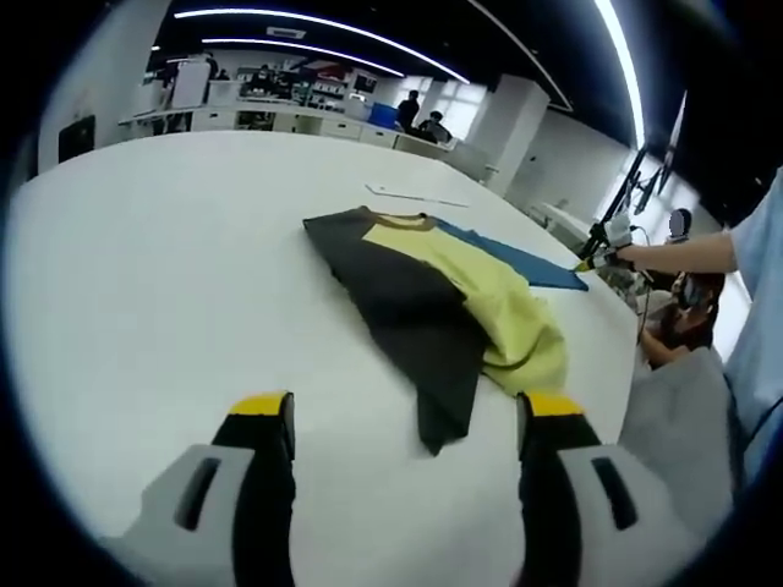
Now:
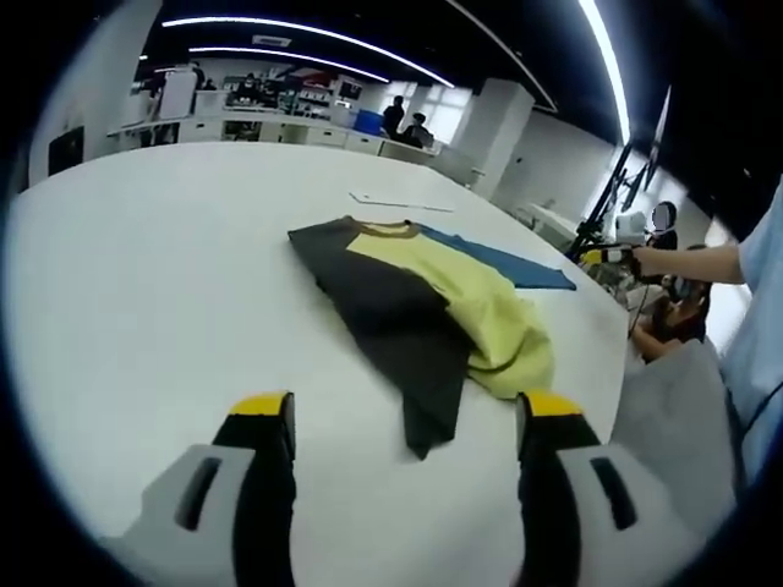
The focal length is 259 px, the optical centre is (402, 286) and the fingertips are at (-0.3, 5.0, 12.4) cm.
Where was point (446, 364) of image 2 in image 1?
[462, 360]
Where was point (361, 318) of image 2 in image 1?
[378, 309]
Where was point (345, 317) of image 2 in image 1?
[361, 307]
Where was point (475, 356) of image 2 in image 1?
[490, 352]
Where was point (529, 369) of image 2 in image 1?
[542, 368]
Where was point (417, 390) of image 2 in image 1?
[432, 385]
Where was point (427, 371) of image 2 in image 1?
[443, 365]
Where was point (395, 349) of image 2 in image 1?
[412, 342]
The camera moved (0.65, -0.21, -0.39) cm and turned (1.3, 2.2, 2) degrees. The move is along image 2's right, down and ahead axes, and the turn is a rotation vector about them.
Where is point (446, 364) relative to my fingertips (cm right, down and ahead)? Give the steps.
Match in image 1: (462, 360)
Lens distortion: small
With the camera's turn undone = (462, 360) rotated by (-1.3, -2.2, -2) degrees = (455, 364)
Disparity in x = 455 - 446 = 9 px, too small to triangulate
Depth ≈ 21.1 cm
Right of the camera ≈ 3.7 cm
Down from the camera ≈ 6.7 cm
From the fingertips = (right, down, depth) - fingertips = (3.7, 6.7, 21.1) - (-0.3, 5.0, 12.4) = (4.0, 1.7, 8.7) cm
If I closed now, would that point be between the fingertips? no
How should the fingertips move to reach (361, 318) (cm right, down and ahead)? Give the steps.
Match in image 1: (378, 309)
Lens distortion: small
With the camera's turn undone = (378, 309) rotated by (-1.3, -2.2, -2) degrees = (369, 316)
Disparity in x = 369 - 361 = 8 px, too small to triangulate
Depth ≈ 21.3 cm
Right of the camera = (x - centre x) * depth / focal length = (361 - 402) * 21.3 / 259 = -3.4 cm
Down from the camera = (y - centre y) * depth / focal length = (318 - 286) * 21.3 / 259 = 2.6 cm
From the fingertips = (right, down, depth) - fingertips = (-3.4, 2.6, 21.3) - (-0.3, 5.0, 12.4) = (-3.1, -2.4, 8.9) cm
If I closed now, would that point be between the fingertips? no
